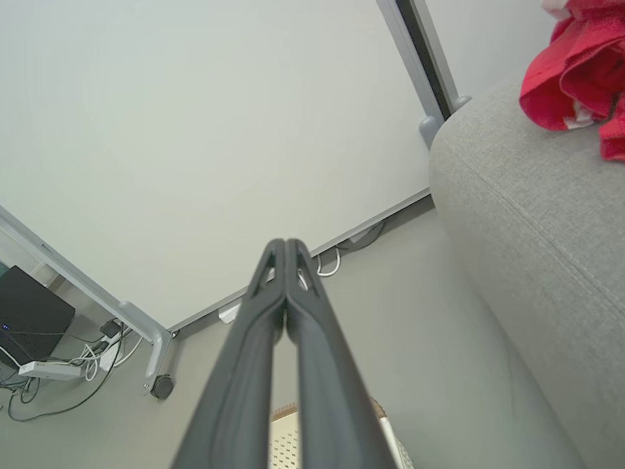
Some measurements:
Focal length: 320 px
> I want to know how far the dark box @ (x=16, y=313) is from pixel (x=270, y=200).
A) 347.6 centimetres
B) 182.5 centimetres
B)
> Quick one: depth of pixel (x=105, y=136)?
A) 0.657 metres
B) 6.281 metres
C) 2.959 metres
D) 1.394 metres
A)
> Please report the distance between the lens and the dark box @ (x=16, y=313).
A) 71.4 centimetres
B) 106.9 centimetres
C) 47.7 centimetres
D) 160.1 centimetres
D)
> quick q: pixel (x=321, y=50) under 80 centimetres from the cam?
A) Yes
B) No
A)
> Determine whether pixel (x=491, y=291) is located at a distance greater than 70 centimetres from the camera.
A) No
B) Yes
A)
